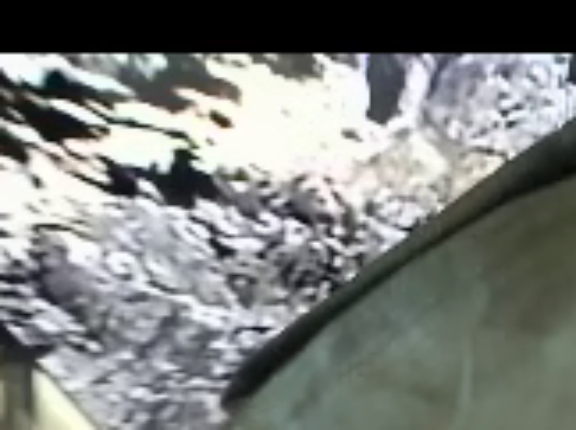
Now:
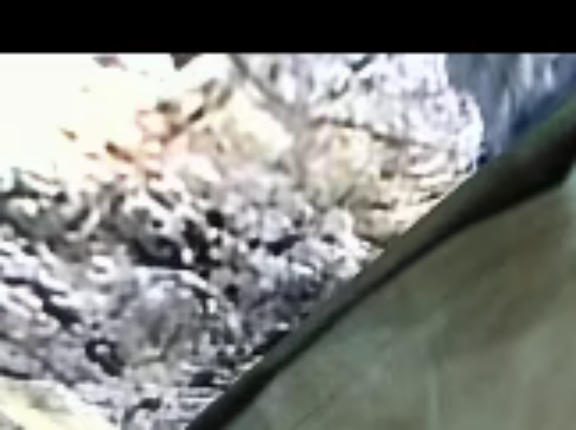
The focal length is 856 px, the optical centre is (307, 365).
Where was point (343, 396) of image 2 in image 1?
[383, 353]
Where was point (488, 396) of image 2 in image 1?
[519, 378]
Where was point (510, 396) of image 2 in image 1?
[539, 381]
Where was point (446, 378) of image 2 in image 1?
[480, 352]
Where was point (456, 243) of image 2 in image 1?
[500, 216]
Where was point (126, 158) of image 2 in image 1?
moved
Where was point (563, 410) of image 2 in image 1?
out of view
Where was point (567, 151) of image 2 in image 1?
out of view
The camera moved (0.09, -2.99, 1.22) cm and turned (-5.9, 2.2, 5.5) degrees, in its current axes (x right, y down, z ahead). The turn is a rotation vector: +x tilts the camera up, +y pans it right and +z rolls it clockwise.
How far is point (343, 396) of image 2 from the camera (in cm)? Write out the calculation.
Same point in image 1: (383, 353)
Lens distortion: small
Corrected for the turn = (383, 353) rotated by (5.9, -2.2, -5.5) degrees = (345, 259)
Parallax in y = 259 - 396 = -137 px
Pixels from centre = 259 - 365 = -106 px
Depth = (focal length × move down - pixels from centre × move ahead) / parallax = (856 × (-2.99) - (-106) × 1.22) / (-137) = (-2559.44 - (-129.32)) / (-137) = -2430.12 / (-137) = 17.7 cm
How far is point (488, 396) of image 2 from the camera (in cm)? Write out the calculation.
Same point in image 1: (519, 378)
Lens distortion: small
Corrected for the turn = (519, 378) rotated by (5.9, -2.2, -5.5) degrees = (481, 271)
Parallax in y = 271 - 396 = -125 px
Pixels from centre = 271 - 365 = -94 px
Depth = (focal length × move down - pixels from centre × move ahead) / parallax = (856 × (-2.99) - (-94) × 1.22) / (-125) = (-2559.44 - (-114.68)) / (-125) = -2444.76 / (-125) = 19.6 cm
